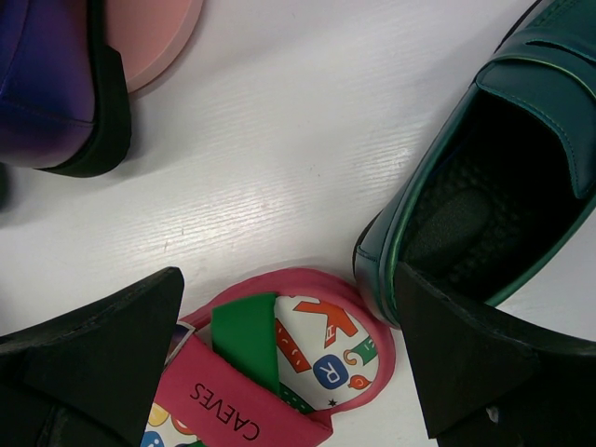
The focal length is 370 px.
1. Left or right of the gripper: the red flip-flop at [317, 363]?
right
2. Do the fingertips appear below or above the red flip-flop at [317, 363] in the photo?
above
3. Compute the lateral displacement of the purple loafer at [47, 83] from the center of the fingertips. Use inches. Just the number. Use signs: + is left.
5.3
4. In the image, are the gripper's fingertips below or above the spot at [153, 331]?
above
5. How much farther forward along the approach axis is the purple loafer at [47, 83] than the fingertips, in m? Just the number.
0.110
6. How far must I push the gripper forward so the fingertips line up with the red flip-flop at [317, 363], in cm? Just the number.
0.5
